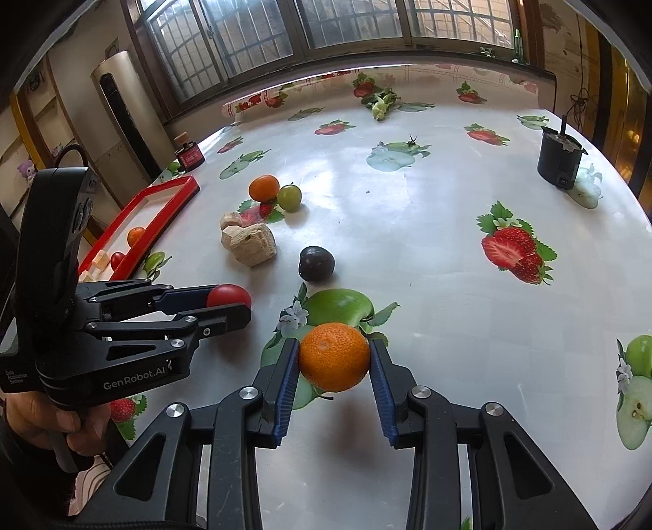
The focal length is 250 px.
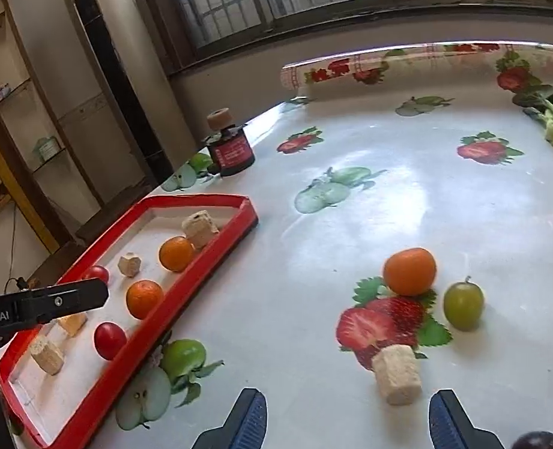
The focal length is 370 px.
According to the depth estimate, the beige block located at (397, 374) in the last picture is 6.5 inches from the camera.
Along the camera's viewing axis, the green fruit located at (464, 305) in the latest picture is 7.4 inches out.
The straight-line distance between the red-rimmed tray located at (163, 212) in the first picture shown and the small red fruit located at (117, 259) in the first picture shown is 3.9 inches.
